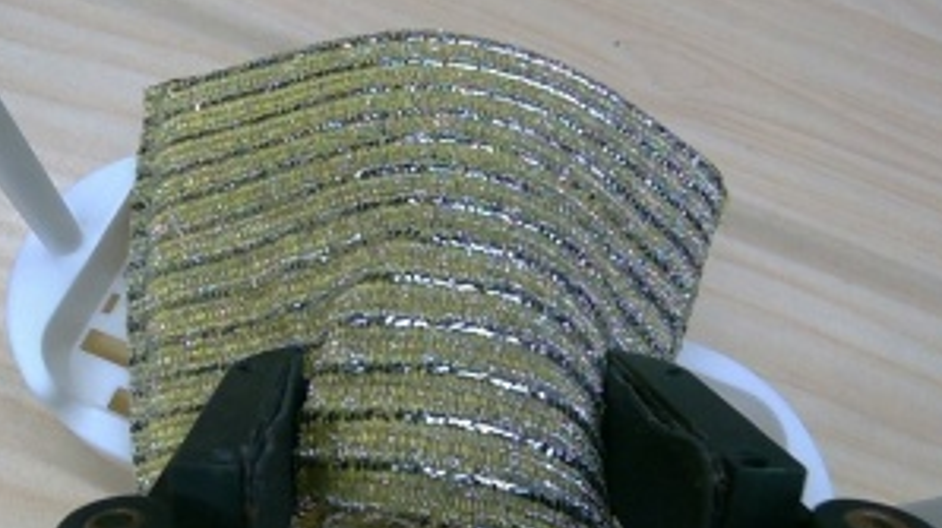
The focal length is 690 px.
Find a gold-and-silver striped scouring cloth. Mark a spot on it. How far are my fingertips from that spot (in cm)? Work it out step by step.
Where the fingertips would meet: pixel (445, 400), depth ≈ 11.2 cm
Gold-and-silver striped scouring cloth: pixel (418, 282), depth ≈ 9.1 cm
Ahead = object depth − fingertip depth = 9.1 − 11.2 = -2.1 cm
Right of the fingertips ≈ -0.5 cm
Down from the fingertips ≈ -1.7 cm
Straight-line distance = √(ahead² + right² + down²) = √((-2.1)² + (-0.5)² + (-1.7)²) = 2.7 cm
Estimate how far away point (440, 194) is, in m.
0.095
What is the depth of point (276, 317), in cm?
10.0
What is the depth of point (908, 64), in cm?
21.7
